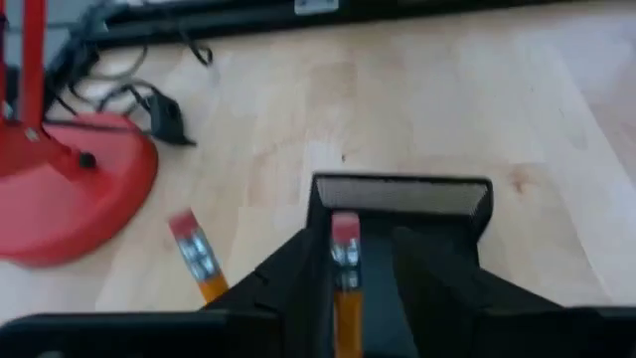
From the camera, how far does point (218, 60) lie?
36.2cm

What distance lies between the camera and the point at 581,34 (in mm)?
298

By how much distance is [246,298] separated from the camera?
0.062 m

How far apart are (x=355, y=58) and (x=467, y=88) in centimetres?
11.3

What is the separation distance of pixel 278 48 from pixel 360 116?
142 mm

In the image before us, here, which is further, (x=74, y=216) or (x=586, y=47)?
(x=586, y=47)

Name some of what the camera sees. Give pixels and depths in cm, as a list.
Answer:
- orange pencil (346,273): 7.8 cm

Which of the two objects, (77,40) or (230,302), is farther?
(77,40)

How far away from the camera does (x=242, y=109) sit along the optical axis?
12.25 inches

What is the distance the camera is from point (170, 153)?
0.964ft

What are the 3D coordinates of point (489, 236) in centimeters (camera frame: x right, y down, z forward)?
(11.1, 3.5, 21.1)

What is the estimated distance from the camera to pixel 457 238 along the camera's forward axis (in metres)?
0.207

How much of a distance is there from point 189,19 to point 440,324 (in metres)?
0.431

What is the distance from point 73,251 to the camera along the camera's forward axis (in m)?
0.242

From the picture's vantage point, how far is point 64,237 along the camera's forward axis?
0.234 meters

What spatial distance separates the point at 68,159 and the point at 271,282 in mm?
254

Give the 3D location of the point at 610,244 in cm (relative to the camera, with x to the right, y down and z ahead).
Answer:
(17.9, 3.8, 19.7)

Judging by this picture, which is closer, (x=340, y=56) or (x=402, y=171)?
(x=402, y=171)
